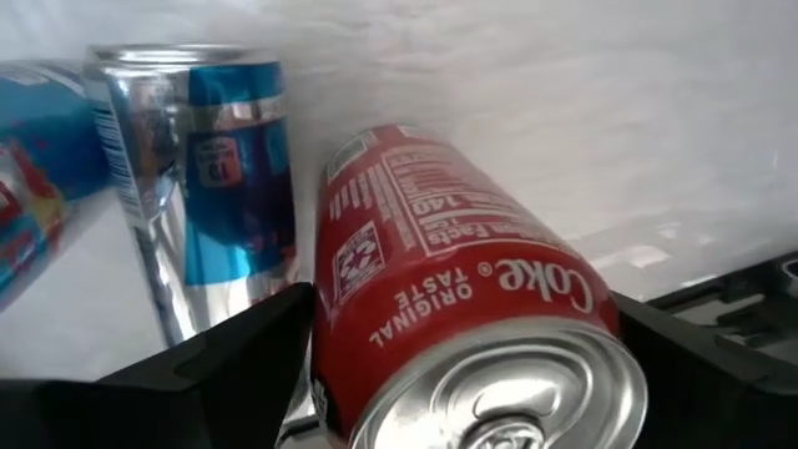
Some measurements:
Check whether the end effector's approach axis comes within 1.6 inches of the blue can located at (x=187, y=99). no
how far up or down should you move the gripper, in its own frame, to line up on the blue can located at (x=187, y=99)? up by 2.0 inches
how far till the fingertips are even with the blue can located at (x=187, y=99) roughly 1 centimeter
